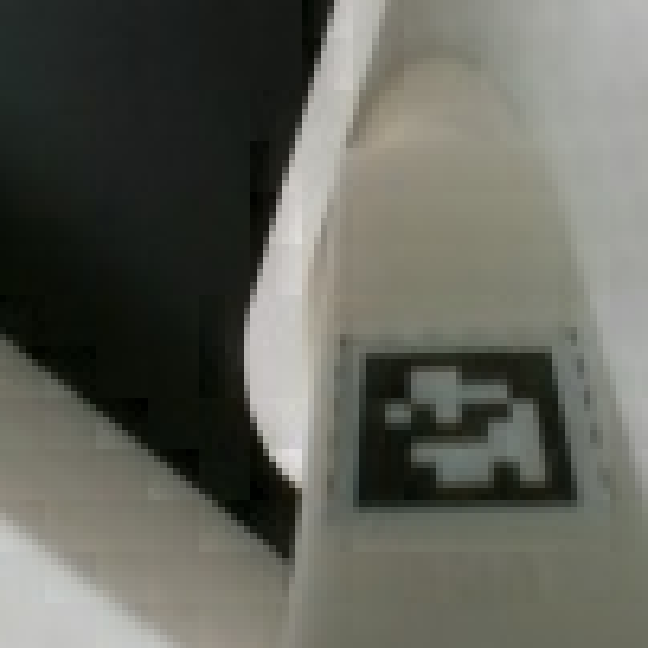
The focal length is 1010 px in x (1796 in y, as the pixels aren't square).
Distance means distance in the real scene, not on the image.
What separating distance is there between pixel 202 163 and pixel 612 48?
0.072 meters

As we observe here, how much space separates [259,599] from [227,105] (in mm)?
51

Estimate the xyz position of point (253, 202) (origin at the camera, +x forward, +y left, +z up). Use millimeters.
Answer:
(183, 12, 12)

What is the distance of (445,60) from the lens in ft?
0.560

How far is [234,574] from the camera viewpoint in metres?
0.189

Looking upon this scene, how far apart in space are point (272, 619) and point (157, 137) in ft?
0.174

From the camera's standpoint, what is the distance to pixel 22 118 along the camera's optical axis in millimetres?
185

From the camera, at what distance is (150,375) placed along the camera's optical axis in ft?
0.631

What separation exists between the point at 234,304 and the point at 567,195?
61 mm

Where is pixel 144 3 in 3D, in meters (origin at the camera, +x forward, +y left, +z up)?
(0.177, 0.030, 0.031)

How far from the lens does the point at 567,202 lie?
0.174 metres

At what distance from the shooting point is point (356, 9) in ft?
0.530

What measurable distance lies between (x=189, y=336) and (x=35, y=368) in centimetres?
2.9

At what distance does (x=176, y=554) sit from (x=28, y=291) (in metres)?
0.039

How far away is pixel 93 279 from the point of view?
190mm

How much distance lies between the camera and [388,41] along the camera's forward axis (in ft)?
0.565

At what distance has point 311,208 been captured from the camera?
167 millimetres

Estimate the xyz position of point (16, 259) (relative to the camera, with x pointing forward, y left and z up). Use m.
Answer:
(0.191, 0.056, 0.006)
